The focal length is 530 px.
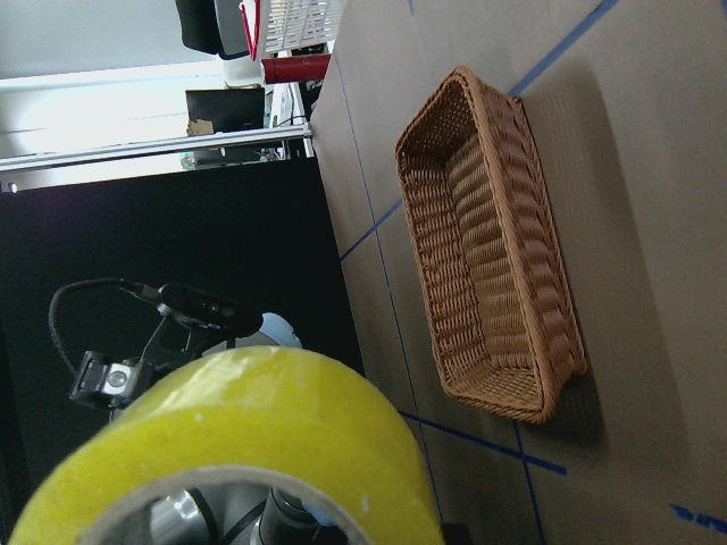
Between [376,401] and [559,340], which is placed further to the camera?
[559,340]

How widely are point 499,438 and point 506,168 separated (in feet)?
1.316

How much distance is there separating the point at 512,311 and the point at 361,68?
60.4cm

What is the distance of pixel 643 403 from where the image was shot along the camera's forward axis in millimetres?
437

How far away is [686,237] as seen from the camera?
1.202 feet

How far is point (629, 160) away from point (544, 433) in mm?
333

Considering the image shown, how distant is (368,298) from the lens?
1259 mm

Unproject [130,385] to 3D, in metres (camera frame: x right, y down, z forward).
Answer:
(-0.191, 0.093, 0.426)

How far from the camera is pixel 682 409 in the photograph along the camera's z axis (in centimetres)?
39.8

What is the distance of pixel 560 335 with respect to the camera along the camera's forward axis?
48.7cm

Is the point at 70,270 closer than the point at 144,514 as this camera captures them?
No

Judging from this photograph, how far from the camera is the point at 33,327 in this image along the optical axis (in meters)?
1.295

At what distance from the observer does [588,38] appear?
1.378 ft

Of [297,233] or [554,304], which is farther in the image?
[297,233]

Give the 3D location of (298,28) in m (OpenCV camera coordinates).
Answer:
(-0.168, -0.609, 1.322)

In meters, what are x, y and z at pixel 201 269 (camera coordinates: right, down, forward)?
(-0.441, -0.003, 1.419)

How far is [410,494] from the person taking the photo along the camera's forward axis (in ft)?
0.337

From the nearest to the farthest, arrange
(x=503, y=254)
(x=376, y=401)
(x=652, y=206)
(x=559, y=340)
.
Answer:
(x=376, y=401)
(x=652, y=206)
(x=559, y=340)
(x=503, y=254)

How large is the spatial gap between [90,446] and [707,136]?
0.381 metres

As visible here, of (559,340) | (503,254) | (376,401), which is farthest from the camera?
(503,254)

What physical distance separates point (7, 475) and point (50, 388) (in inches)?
8.28

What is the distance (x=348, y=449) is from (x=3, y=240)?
1507 millimetres

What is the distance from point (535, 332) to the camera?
0.464 m
